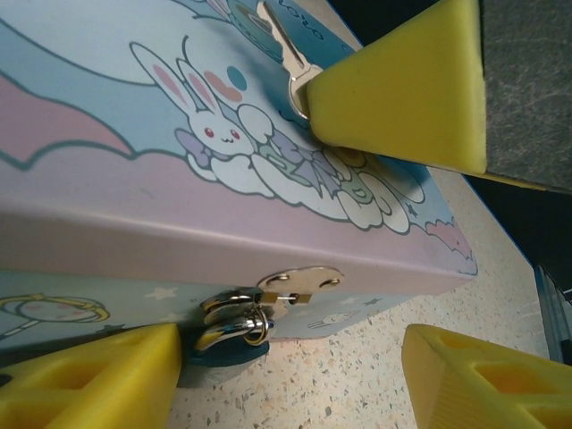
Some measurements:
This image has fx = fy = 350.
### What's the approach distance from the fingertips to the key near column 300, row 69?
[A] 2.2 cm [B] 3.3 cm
A

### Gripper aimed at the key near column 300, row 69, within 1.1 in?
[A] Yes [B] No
B

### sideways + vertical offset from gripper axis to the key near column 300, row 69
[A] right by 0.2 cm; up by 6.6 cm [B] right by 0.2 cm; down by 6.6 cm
A

